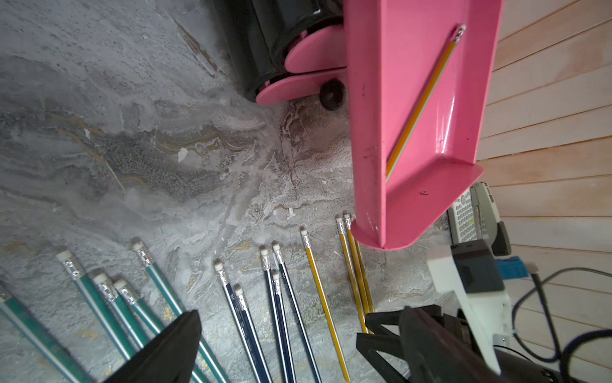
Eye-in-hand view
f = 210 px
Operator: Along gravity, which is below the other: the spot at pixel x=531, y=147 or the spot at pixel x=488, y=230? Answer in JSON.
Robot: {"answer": "spot at pixel x=488, y=230"}
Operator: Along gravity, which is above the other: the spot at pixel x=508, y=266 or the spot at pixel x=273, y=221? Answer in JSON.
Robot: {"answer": "spot at pixel x=508, y=266"}
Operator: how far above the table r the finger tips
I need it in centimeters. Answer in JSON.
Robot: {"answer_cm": 12.6}
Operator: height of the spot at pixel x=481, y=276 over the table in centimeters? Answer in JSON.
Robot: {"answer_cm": 14.0}
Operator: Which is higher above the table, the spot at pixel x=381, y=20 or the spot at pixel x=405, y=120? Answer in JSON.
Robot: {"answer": "spot at pixel x=381, y=20"}
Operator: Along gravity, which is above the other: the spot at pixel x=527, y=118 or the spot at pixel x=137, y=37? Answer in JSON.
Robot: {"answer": "spot at pixel x=527, y=118"}
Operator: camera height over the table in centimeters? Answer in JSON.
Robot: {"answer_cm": 21.0}
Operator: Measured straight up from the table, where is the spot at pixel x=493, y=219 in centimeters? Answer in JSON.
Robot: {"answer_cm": 4.1}
